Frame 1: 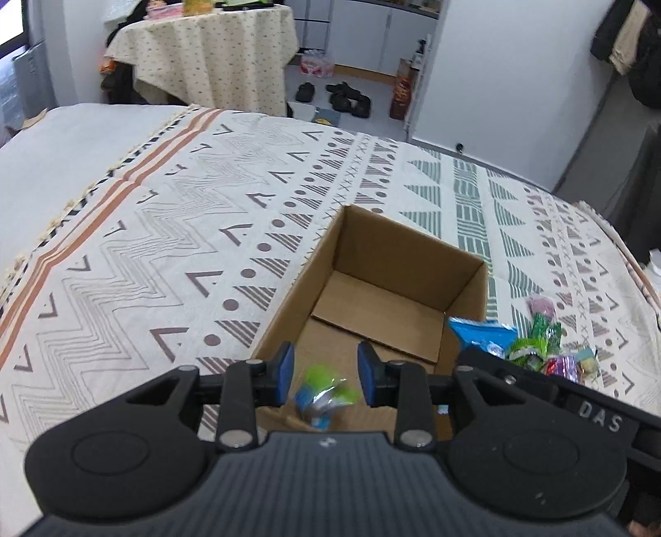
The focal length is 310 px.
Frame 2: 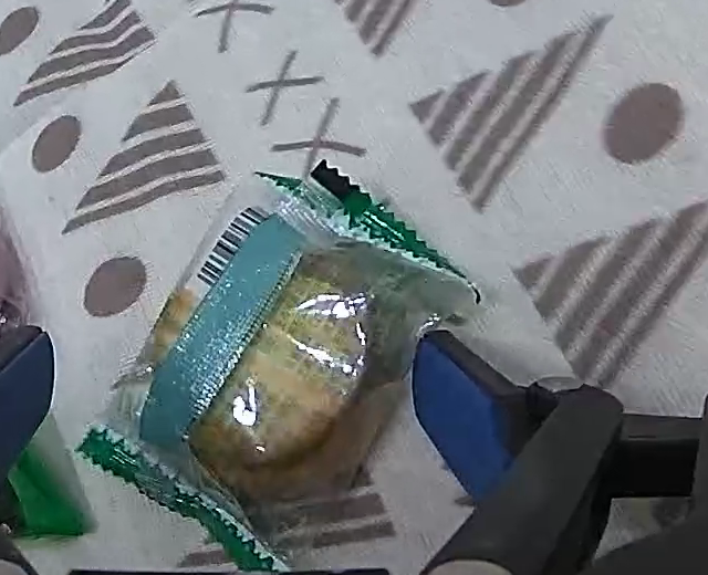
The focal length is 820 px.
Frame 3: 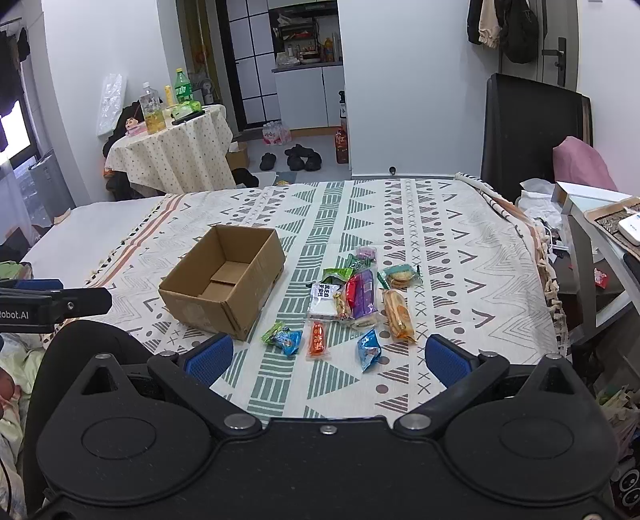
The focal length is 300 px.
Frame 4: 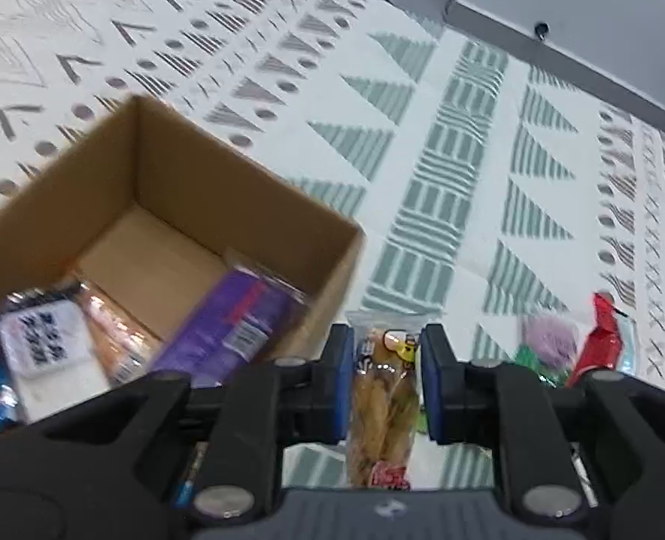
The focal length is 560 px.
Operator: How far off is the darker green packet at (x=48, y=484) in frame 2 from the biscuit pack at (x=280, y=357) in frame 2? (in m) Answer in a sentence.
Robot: The 3D distance between the biscuit pack at (x=280, y=357) in frame 2 and the darker green packet at (x=48, y=484) in frame 2 comes to 0.080 meters.
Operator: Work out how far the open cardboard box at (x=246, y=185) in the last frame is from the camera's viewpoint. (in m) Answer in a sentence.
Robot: Along the camera's viewing axis, the open cardboard box at (x=246, y=185) in the last frame is 0.299 meters out.
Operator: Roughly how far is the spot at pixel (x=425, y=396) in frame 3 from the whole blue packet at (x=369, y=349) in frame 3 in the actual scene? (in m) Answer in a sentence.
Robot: Going straight from the spot at pixel (x=425, y=396) in frame 3 to the whole blue packet at (x=369, y=349) in frame 3 covers 0.109 meters.
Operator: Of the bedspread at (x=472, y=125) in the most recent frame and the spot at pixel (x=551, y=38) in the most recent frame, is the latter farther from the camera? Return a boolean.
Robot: True
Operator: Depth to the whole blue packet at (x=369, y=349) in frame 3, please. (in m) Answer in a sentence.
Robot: Seen from the camera, the whole blue packet at (x=369, y=349) in frame 3 lies at a depth of 0.418 meters.
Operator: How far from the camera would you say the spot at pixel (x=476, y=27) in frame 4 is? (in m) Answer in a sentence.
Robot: From where the picture was taken, the spot at pixel (x=476, y=27) in frame 4 is about 1.497 meters away.
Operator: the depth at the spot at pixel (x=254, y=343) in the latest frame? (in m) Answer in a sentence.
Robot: The spot at pixel (x=254, y=343) in the latest frame appears at a camera distance of 0.294 meters.
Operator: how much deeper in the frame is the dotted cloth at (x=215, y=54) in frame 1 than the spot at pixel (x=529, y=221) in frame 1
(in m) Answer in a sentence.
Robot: Compared with the spot at pixel (x=529, y=221) in frame 1, the dotted cloth at (x=215, y=54) in frame 1 is farther from the lens by 0.128 meters.
